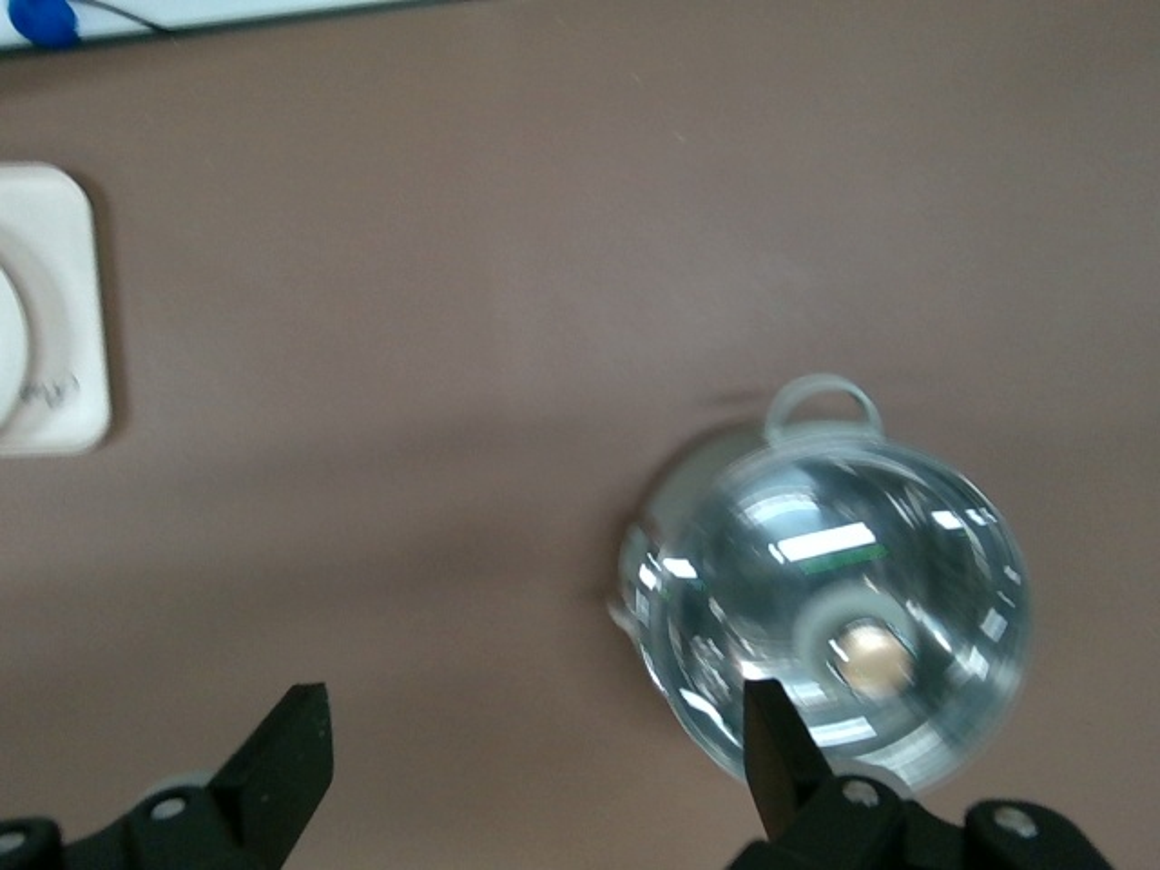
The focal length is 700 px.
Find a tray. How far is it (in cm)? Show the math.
Position in the image: (57, 254)
Edge pixels: (56, 169), (56, 455)
Size in the image = 455 - 169 = 286 px
Physical size ≈ 22.7 cm
Distance = focal length × physical size / size in the image = 700 × 22.7 / 286 = 55.6 cm
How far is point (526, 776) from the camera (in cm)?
59.6
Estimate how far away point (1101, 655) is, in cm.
58.4
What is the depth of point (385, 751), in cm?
59.4
